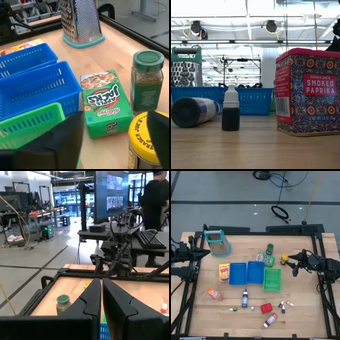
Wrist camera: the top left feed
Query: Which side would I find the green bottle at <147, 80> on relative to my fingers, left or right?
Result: Right
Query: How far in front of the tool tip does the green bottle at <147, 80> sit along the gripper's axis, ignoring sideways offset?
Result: Roughly 0.131 metres
